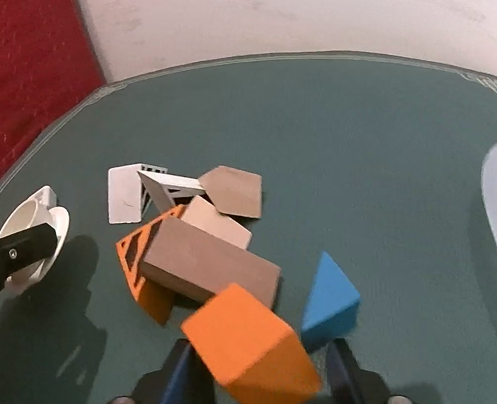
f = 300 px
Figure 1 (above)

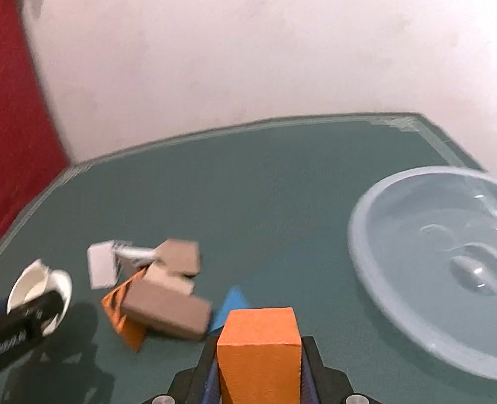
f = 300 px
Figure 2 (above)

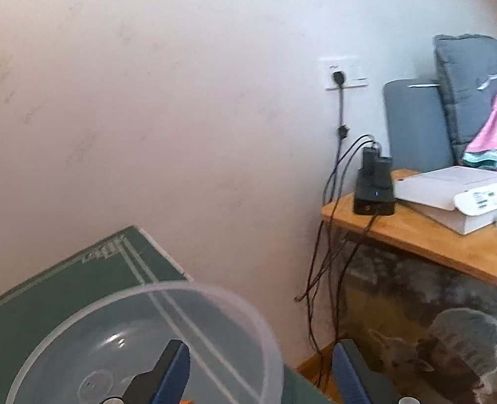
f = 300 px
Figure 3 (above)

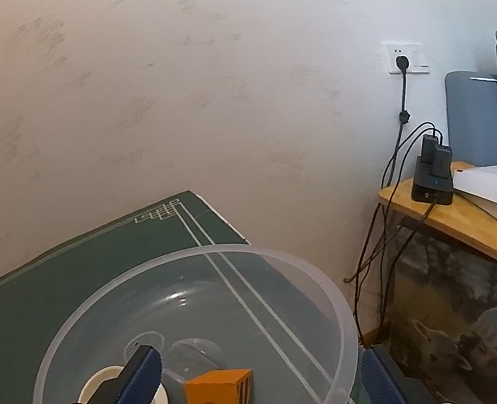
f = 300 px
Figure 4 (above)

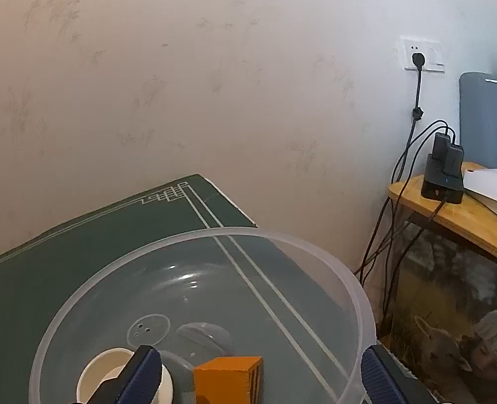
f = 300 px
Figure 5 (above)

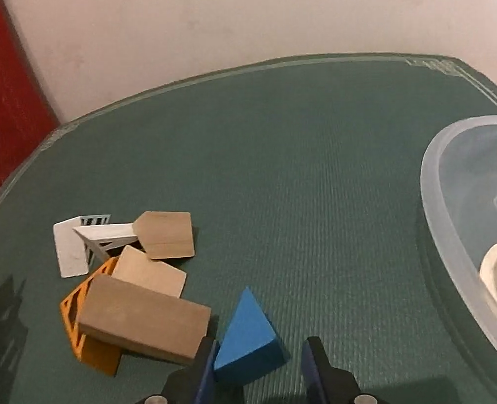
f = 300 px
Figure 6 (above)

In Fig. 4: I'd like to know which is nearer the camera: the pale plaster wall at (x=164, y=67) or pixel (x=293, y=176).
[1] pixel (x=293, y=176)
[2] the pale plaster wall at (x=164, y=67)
[2]
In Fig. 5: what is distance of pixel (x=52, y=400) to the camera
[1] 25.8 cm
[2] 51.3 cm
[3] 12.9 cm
[3]
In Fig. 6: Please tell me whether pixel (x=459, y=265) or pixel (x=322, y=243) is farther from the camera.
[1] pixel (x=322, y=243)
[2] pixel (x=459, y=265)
[1]
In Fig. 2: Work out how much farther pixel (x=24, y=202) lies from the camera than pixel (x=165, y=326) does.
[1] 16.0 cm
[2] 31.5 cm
[2]
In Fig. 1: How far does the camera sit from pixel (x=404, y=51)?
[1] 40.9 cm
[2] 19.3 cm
[1]
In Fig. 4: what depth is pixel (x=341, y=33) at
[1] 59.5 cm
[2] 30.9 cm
[1]
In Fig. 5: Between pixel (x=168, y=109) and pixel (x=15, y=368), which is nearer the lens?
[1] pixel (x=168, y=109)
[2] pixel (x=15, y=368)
[2]
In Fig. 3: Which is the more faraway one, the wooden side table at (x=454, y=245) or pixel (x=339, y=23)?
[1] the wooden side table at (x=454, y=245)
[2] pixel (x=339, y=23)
[2]
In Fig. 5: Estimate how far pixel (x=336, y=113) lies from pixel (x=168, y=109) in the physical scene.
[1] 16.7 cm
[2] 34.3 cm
[2]
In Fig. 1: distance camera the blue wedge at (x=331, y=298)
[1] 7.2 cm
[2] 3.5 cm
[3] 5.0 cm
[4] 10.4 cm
[4]
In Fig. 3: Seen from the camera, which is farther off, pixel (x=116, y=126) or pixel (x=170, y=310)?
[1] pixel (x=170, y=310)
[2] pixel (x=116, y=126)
[2]
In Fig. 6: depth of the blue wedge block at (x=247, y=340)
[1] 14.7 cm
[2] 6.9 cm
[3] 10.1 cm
[3]
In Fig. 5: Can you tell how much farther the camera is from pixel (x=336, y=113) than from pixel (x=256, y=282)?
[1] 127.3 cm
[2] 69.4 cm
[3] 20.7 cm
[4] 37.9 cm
[4]
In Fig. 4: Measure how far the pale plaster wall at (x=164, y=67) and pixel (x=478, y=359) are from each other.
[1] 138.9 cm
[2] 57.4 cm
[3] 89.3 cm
[3]
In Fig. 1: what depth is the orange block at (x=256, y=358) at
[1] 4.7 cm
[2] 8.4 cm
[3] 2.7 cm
[2]
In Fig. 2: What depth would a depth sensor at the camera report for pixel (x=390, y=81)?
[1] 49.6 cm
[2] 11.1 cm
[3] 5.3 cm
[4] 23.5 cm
[1]
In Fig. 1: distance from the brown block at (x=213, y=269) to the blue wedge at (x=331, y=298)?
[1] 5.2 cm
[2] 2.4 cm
[1]
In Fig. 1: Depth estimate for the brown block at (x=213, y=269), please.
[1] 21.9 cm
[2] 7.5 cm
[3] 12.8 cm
[3]
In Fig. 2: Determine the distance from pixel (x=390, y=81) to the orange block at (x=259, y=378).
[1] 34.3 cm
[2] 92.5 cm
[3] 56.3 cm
[3]
